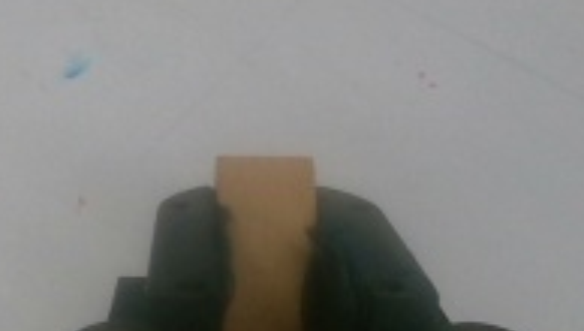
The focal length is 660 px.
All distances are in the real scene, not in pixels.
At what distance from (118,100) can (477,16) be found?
0.160 m

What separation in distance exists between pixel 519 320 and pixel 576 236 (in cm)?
4.3

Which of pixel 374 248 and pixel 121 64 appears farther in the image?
pixel 121 64

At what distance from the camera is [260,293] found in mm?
99

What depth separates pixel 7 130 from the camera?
22.3cm

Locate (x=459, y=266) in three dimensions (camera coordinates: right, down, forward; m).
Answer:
(0.055, 0.034, 0.224)

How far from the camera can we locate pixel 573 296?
0.226m

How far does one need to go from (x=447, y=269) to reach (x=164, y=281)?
0.521ft

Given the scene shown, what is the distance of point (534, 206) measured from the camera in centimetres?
24.5

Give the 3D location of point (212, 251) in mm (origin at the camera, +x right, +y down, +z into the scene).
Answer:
(-11, 12, 88)

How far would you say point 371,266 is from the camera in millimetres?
87

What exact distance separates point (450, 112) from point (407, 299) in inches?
7.64

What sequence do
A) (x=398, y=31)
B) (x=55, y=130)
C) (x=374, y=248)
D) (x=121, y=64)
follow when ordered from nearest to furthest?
(x=374, y=248)
(x=55, y=130)
(x=121, y=64)
(x=398, y=31)

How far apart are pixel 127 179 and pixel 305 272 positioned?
0.133 m

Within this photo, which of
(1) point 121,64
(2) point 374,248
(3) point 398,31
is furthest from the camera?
(3) point 398,31

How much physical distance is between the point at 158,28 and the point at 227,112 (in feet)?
0.164

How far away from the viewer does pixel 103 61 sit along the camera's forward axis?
0.818ft

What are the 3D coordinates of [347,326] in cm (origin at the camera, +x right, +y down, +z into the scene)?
(0.7, 2.0, 8.1)

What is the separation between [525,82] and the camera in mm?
282

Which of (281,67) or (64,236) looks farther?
(281,67)

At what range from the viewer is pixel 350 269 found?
86 mm

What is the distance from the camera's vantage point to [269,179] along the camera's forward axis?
0.110 meters

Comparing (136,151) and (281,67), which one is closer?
(136,151)
